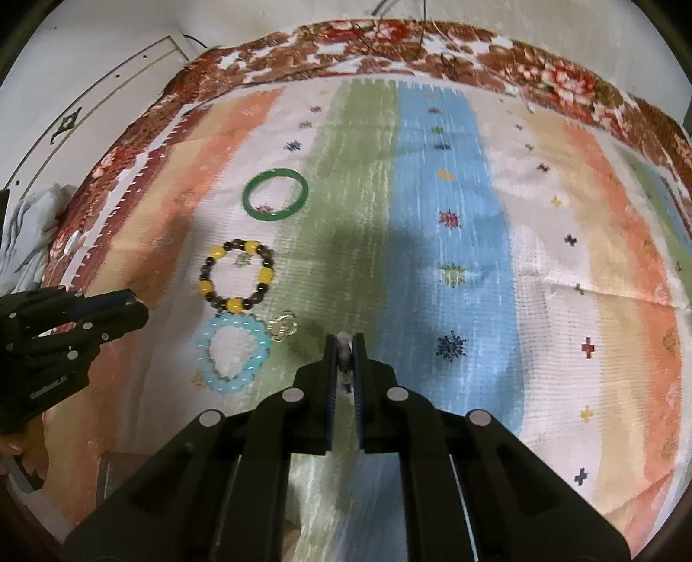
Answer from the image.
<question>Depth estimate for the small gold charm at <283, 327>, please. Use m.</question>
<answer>Roughly 0.203 metres</answer>
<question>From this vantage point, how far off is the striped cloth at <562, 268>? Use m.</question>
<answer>Roughly 0.192 metres</answer>
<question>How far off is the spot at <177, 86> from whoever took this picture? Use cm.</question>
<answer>Roughly 57.2 centimetres</answer>
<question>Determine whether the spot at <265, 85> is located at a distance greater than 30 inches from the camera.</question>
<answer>No</answer>
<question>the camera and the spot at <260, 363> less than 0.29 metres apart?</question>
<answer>Yes</answer>
